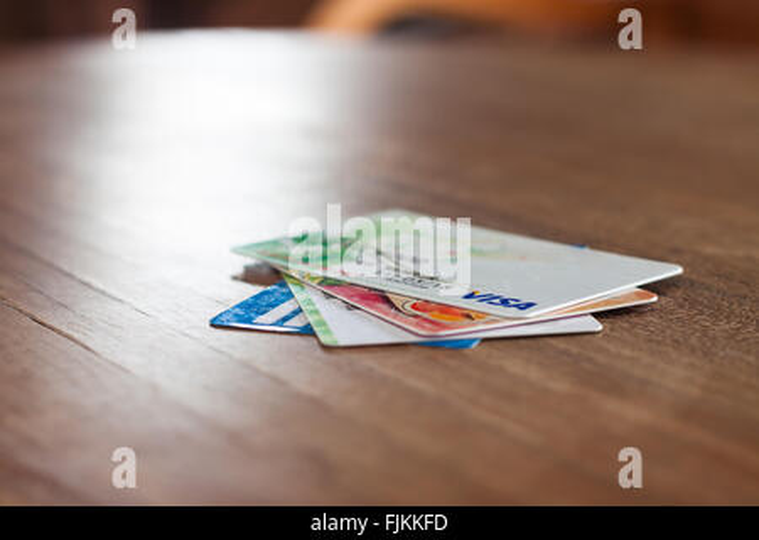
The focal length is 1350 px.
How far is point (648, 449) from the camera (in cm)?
24.4
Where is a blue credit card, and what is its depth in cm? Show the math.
Position in the image: (289, 316)
Edge pixels: (211, 319), (474, 343)
Size in pixels = √((474 − 211)² + (343 − 319)²) = 264 px
True size ≈ 5.7 cm
Depth = focal length × true size ÷ size in pixels = 1350 × 5.7 ÷ 264 = 29.1 cm
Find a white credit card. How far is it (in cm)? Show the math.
Position in the image: (488, 270)
Edge pixels: (235, 250), (677, 274)
Size in pixels = √((677 − 235)² + (274 − 250)²) = 443 px
True size ≈ 10.2 cm
Depth = focal length × true size ÷ size in pixels = 1350 × 10.2 ÷ 443 = 31.1 cm
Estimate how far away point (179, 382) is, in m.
0.264
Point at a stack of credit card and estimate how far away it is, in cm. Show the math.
Position in the image: (434, 297)
Edge pixels: (211, 321), (680, 270)
Size in pixels = √((680 − 211)² + (321 − 270)²) = 472 px
True size ≈ 10.5 cm
Depth = focal length × true size ÷ size in pixels = 1350 × 10.5 ÷ 472 = 30.0 cm
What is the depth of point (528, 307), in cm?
29.0
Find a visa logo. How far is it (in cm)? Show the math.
Position in the image: (498, 301)
Edge pixels: (462, 296), (537, 304)
Size in pixels = √((537 − 462)² + (304 − 296)²) = 75 px
True size ≈ 1.6 cm
Depth = focal length × true size ÷ size in pixels = 1350 × 1.6 ÷ 75 = 28.8 cm
